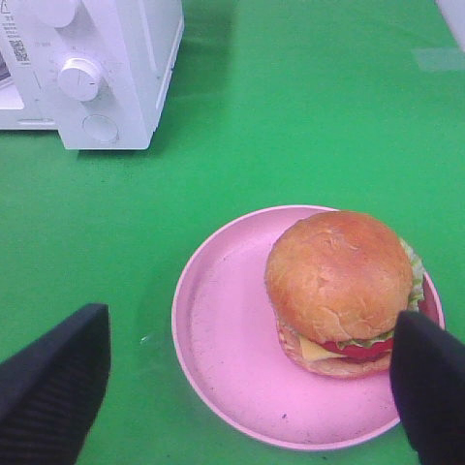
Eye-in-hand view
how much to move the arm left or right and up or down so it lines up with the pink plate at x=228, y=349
About 1.7 centimetres to the left and 16.1 centimetres down.
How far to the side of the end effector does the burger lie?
It's 5.7 centimetres to the right.
